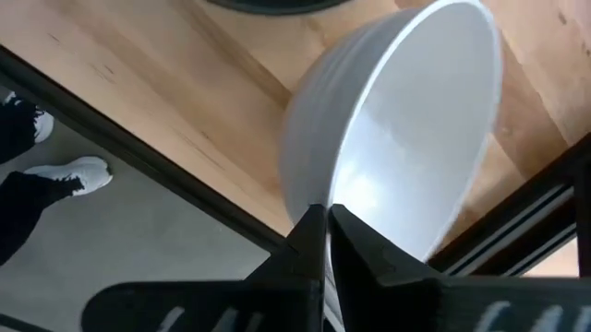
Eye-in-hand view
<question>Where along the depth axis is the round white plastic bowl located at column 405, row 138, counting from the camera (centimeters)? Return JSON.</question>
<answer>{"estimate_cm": 18.3}</answer>
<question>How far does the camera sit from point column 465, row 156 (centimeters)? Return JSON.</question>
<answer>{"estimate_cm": 16.8}</answer>
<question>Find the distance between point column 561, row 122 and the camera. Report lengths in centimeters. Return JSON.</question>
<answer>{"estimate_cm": 24.7}</answer>
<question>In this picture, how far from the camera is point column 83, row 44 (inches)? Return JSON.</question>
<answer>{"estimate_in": 7.0}</answer>
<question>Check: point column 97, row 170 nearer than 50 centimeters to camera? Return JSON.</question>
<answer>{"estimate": false}</answer>
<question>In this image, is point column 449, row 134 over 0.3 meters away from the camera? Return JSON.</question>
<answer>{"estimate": false}</answer>
